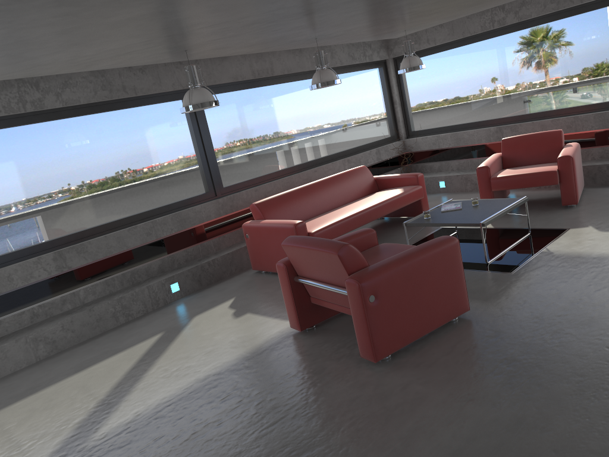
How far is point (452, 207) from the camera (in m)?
6.122
